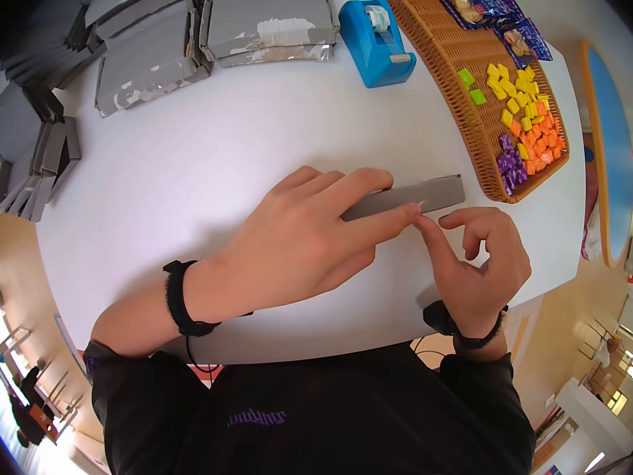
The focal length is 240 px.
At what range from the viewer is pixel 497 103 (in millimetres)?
240

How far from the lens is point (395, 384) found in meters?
0.270

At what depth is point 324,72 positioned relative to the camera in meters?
0.227

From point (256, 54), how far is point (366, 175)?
0.184 metres

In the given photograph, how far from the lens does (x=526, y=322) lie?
4.547 ft

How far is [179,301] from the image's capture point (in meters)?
0.179

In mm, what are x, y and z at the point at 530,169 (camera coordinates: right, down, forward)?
(323, -109, 253)

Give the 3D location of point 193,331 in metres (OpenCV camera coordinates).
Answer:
(-0.115, 0.086, 0.193)

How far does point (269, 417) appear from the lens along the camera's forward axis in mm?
199

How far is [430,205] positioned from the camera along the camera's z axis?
0.183 metres

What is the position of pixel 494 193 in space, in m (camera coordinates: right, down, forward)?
(0.233, -0.061, 0.255)

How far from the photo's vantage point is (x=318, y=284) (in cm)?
17.3

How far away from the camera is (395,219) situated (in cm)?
15.4

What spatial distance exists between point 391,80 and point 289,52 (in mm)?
117

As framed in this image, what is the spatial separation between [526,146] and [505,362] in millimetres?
348

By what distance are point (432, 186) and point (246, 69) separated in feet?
0.758
